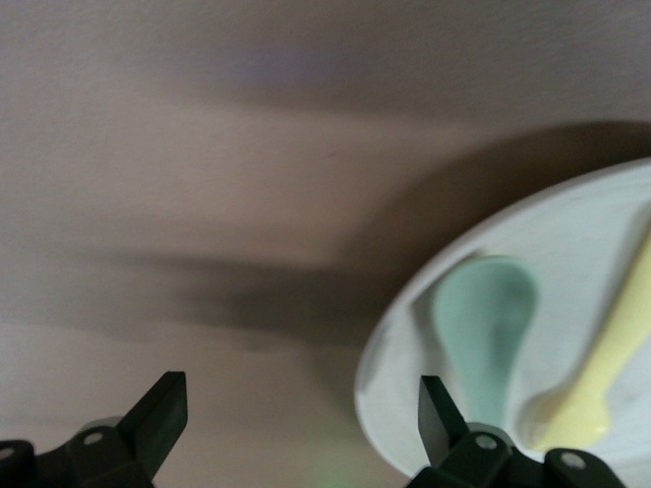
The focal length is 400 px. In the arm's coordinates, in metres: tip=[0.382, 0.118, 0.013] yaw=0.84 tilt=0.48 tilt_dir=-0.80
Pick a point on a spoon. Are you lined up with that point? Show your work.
Spoon: pixel (484, 300)
Going straight down, the gripper lands at: (307, 358)
Error right in the image ≈ 0.070 m
Error up in the image ≈ 0.042 m
Image right, in the arm's axes = (cos(yaw), sin(yaw)) = (cos(0.84), sin(0.84)) = (0.667, 0.745)
Image up, in the arm's axes = (-sin(yaw), cos(yaw)) = (-0.745, 0.667)
Move = error right · image right + error up · image up = 0.070 · (0.667, 0.745) + 0.042 · (-0.745, 0.667) = (0.015, 0.080) m
New position = tip + move = (0.382, 0.118) + (0.015, 0.080) = (0.397, 0.198) m
Length of the move = √(0.015² + 0.080²) = 0.081 m
Lined up (within 0.02 m)? 0.081 ≥ 0.02, so no
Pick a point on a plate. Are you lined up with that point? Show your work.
Plate: pixel (577, 231)
Going straight down, the gripper lands at: (307, 358)
Error right in the image ≈ 0.098 m
Error up in the image ≈ 0.070 m
Image right, in the arm's axes = (cos(yaw), sin(yaw)) = (cos(0.84), sin(0.84)) = (0.667, 0.745)
Image up, in the arm's axes = (-sin(yaw), cos(yaw)) = (-0.745, 0.667)
Move = error right · image right + error up · image up = 0.098 · (0.667, 0.745) + 0.070 · (-0.745, 0.667) = (0.013, 0.120) m
New position = tip + move = (0.382, 0.118) + (0.013, 0.120) = (0.395, 0.238) m
Length of the move = √(0.013² + 0.120²) = 0.121 m
Lined up (within 0.02 m)? 0.121 ≥ 0.02, so no
